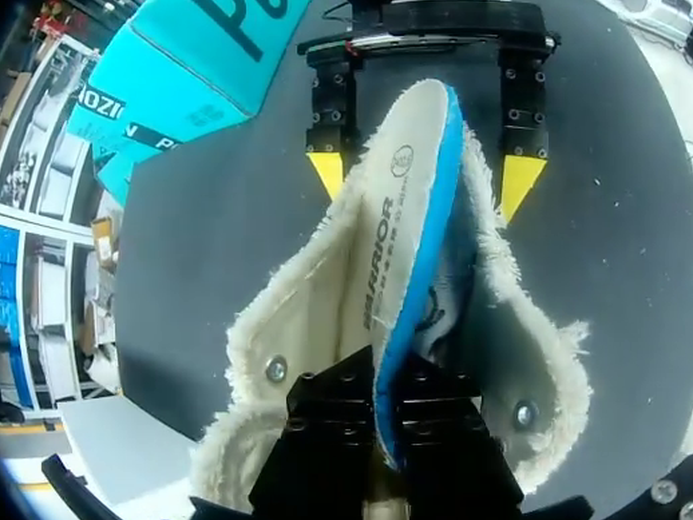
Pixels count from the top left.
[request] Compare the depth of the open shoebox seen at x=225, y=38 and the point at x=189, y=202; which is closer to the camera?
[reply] The open shoebox seen at x=225, y=38 is closest.
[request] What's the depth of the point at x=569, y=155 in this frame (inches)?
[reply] Close to 4.9 in.
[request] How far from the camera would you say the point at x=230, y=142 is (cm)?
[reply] Its depth is about 24.1 cm.
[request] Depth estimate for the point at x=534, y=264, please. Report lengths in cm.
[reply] The point at x=534, y=264 sits about 13.1 cm away.
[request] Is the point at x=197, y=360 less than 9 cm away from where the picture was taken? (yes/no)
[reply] no
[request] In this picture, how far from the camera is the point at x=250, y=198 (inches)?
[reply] 8.6 in, roughly.
